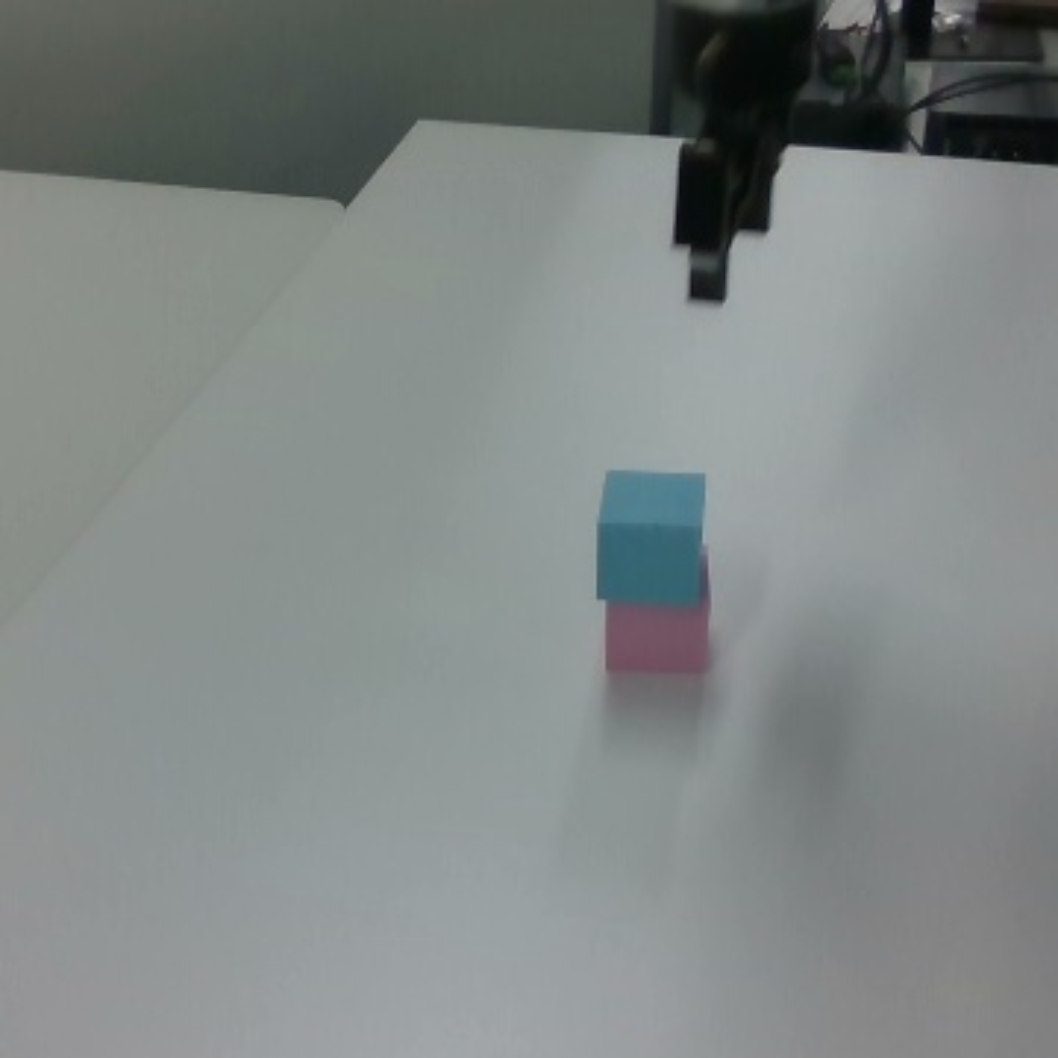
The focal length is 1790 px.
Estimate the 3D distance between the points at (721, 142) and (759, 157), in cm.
3.4
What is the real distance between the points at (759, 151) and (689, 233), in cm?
6.0
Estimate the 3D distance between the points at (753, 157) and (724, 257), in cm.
5.6
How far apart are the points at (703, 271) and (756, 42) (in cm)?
12.9
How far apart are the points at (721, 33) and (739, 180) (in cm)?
8.7
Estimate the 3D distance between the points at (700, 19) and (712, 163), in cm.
7.7
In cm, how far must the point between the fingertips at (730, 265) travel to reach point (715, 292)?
5.4
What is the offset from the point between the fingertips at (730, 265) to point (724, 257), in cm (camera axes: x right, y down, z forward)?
-1.7, 0.6, -5.7
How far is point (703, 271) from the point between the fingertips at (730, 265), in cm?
6.2
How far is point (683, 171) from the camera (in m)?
0.968
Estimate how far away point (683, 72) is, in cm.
97.8
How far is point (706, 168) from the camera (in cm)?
96.2
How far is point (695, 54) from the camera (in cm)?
96.3
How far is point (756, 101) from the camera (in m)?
0.964
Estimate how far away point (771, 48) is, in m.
0.946
